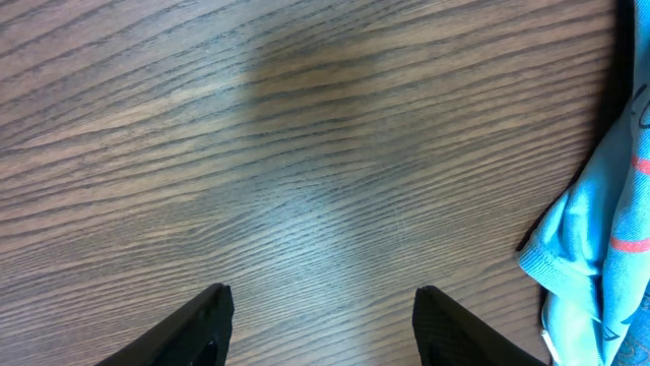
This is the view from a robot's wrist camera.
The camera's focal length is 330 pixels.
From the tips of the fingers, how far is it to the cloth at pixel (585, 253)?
18.6cm
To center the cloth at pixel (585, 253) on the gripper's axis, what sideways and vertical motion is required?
right: 15.6cm and down: 4.8cm
